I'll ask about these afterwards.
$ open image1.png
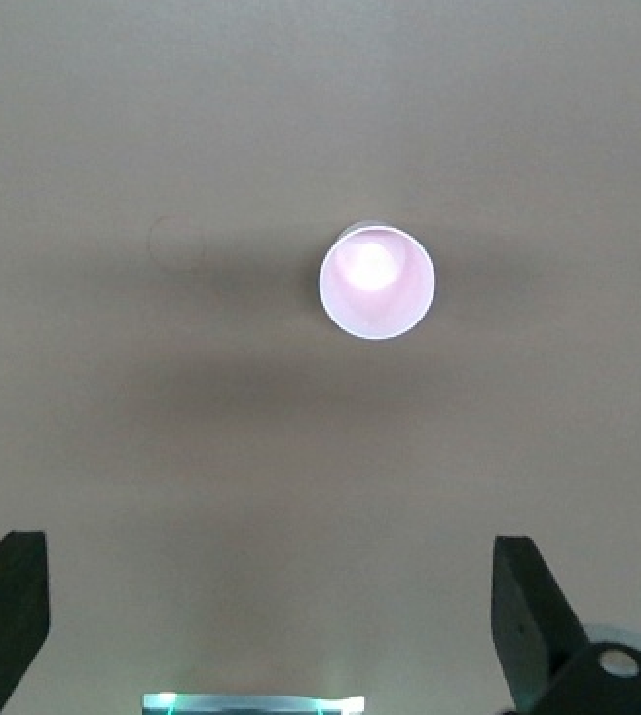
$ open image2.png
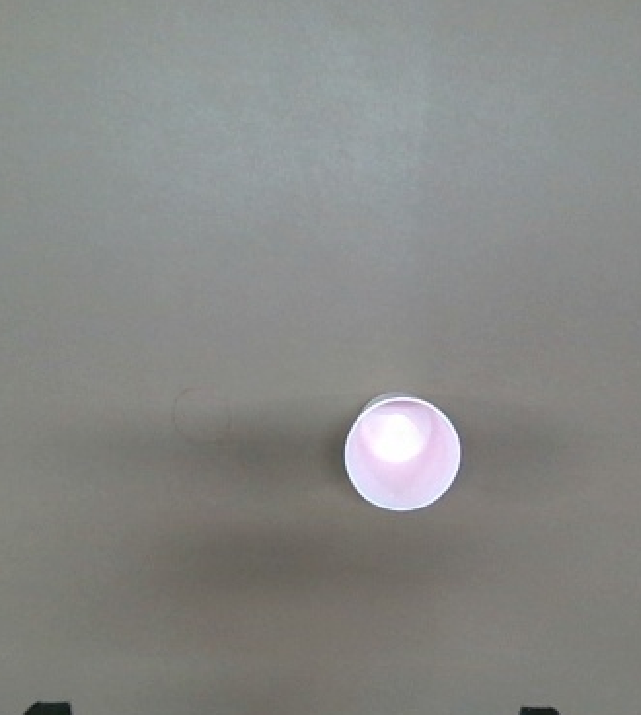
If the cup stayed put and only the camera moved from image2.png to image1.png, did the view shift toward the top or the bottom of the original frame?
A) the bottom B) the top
A
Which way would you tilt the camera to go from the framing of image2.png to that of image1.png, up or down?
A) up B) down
B
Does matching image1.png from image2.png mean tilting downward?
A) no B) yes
B
